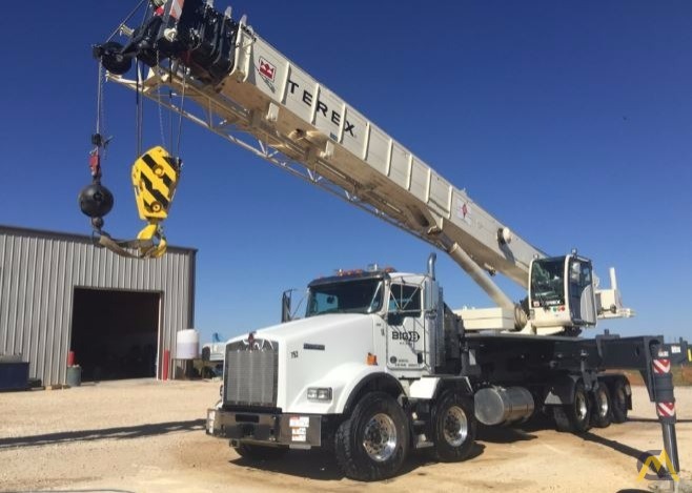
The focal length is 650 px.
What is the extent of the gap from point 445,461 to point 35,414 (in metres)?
11.5

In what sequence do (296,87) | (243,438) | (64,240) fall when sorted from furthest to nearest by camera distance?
(64,240) > (296,87) > (243,438)

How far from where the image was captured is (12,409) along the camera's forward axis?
17781mm

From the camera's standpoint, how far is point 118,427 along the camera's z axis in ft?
46.0

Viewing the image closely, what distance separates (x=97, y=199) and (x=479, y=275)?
7617 mm

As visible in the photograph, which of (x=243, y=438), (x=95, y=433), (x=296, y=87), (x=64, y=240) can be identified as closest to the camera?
(x=243, y=438)

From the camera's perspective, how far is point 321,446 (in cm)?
819

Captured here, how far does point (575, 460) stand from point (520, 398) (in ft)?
6.88

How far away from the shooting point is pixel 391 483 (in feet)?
28.1

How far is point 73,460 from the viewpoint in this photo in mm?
10023

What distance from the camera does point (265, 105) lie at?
33.1 ft

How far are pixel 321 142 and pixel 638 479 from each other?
689 cm

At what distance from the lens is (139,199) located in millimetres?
9133

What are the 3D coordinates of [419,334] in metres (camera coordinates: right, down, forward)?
(1.18, 1.42, 10.38)

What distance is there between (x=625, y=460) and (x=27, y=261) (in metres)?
23.3

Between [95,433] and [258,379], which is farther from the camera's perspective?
[95,433]

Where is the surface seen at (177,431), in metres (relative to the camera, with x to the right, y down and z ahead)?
(-3.48, 3.82, 13.32)

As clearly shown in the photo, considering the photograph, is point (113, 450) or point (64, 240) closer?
point (113, 450)

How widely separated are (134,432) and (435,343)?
22.1ft

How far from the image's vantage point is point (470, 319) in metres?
13.4

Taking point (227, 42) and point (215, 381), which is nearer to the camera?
point (227, 42)

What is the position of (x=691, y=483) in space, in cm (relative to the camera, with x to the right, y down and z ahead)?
(432, 296, 806)

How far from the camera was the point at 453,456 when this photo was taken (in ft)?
33.1
